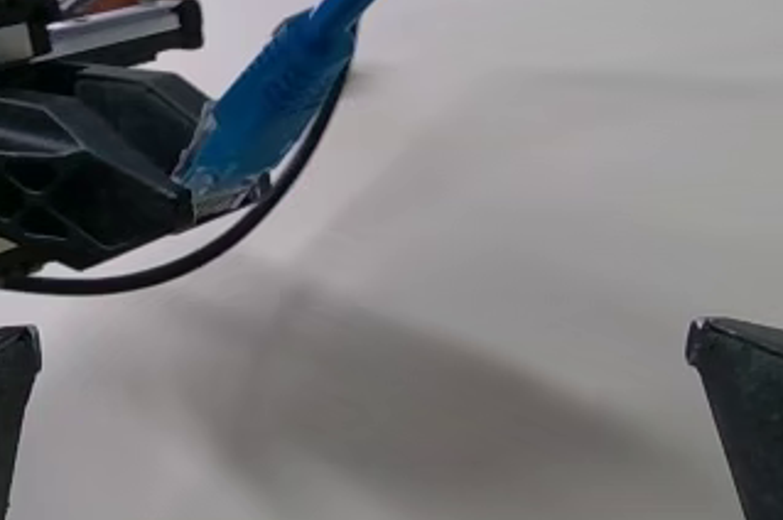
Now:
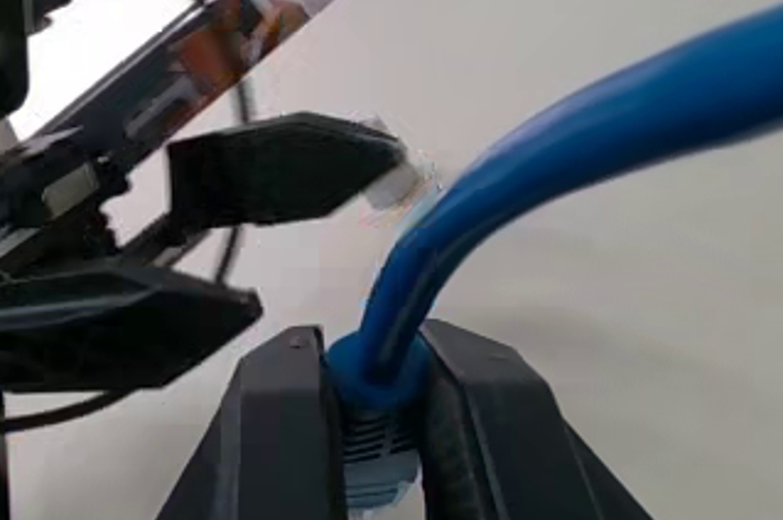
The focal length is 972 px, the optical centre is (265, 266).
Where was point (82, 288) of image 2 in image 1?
[26, 123]
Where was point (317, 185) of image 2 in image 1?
moved
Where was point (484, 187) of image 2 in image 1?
on the gripper
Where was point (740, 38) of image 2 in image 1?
on the gripper
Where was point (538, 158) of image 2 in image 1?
on the gripper
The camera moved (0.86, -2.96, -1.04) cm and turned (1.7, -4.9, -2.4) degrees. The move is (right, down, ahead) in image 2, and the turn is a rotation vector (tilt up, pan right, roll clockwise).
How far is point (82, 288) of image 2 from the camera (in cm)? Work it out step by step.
Same point in image 1: (26, 123)
Lens distortion: small
Without the rotation = (26, 123) rotated by (-1.7, 4.9, 2.4) degrees = (119, 147)
Parallax in y = 147 - 288 = -141 px
Pixels from centre = 147 - 266 = -119 px
Depth = (focal length * move down - pixels from centre * move ahead) / parallax = (972 * (-2.96) - (-119) * (-1.04)) / (-141) = (-2877.12 - 123.76) / (-141) = -3000.88 / (-141) = 21.3 cm
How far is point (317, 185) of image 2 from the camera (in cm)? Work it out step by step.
Same point in image 1: it moved, so can't triangulate
Depth ~ 24.9 cm
